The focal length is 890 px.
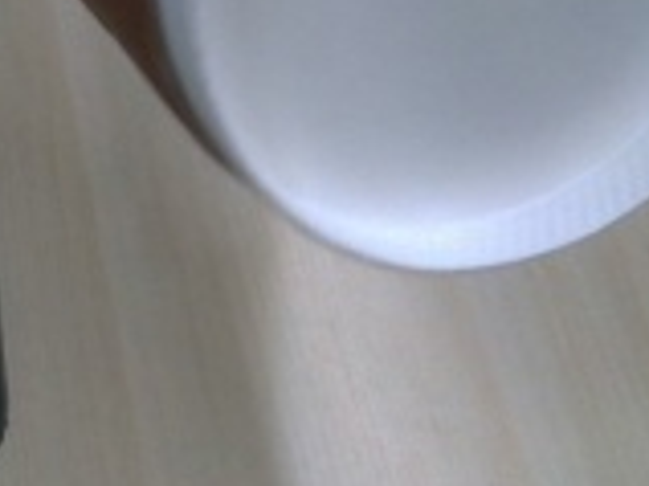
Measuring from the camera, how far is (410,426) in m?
0.20

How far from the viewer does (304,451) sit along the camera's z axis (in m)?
0.19

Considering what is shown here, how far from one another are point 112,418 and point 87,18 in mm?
105

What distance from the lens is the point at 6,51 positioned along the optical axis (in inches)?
8.55

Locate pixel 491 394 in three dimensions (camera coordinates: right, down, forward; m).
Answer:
(0.037, 0.034, 0.205)

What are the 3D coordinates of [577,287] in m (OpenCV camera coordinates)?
(0.061, 0.011, 0.221)

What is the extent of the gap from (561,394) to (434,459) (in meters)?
0.04

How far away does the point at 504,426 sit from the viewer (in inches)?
7.97

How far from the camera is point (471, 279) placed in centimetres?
21.6

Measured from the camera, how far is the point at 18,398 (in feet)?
0.60

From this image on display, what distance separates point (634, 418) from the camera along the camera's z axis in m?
0.21

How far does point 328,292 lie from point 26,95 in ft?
0.29

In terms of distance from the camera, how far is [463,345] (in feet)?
0.68

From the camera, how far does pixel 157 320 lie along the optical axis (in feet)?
0.65

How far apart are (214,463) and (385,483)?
0.121ft

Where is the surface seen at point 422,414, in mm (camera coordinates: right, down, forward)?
(21, 38, 200)
